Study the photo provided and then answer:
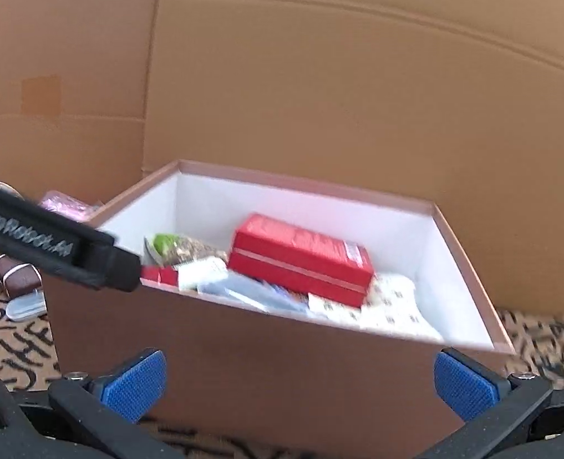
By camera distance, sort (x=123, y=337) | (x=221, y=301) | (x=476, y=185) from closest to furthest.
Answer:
(x=221, y=301), (x=123, y=337), (x=476, y=185)

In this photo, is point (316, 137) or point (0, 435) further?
point (316, 137)

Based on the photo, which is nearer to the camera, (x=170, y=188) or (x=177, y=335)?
(x=177, y=335)

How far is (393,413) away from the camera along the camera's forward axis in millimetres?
236

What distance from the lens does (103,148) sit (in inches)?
19.11

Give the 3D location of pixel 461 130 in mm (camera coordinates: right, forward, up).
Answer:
(197, 421, 112)

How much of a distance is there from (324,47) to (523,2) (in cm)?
23.8

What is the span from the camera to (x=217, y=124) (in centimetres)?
45.8

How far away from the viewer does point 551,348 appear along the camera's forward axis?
0.413m

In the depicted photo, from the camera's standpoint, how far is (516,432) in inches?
2.50

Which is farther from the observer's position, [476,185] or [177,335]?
[476,185]

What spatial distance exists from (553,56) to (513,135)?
0.112 meters

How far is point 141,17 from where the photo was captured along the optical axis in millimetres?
424

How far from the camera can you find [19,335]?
324mm

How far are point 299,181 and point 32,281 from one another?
1.025ft

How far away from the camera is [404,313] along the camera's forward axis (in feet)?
1.219

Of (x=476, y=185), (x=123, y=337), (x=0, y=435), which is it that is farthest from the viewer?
(x=476, y=185)

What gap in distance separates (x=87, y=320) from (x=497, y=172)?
17.18 inches

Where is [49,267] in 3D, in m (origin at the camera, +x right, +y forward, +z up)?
(-0.075, 0.119, -0.011)

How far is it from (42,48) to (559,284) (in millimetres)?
759

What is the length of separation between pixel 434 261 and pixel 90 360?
33.7 cm

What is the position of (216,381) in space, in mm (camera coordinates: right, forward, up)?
(-42, 246, -95)

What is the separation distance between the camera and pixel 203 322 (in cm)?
22.9
